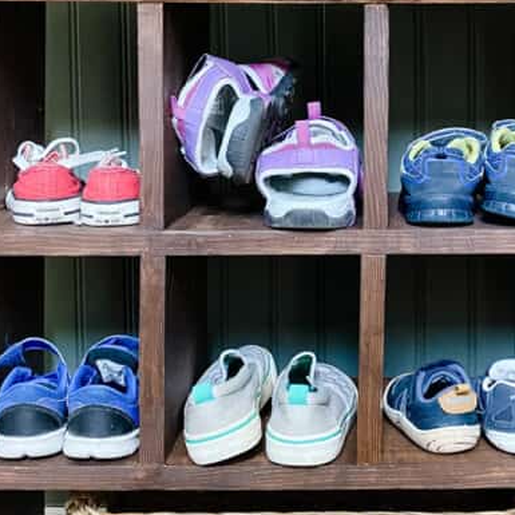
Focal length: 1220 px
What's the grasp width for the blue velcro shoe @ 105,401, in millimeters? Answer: Around 65 mm
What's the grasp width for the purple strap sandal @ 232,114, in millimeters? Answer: Around 89 mm
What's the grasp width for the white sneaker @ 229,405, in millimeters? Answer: Around 68 mm
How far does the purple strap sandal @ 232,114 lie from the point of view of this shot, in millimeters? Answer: Around 1057 mm
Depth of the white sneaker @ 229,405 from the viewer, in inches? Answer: Around 42 in
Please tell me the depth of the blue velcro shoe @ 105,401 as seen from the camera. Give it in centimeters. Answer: Around 107 cm
